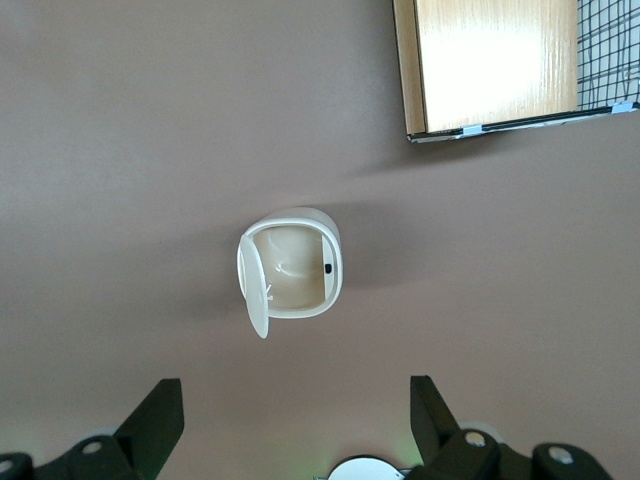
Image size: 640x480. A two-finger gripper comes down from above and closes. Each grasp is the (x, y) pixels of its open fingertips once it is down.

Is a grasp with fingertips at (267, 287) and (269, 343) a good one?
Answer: Yes

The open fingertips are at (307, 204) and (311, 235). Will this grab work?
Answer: Yes

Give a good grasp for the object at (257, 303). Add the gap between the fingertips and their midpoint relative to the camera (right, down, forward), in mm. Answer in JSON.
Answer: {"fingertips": [[236, 294], [275, 261]], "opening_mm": 71, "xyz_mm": [-89, 49, 504]}

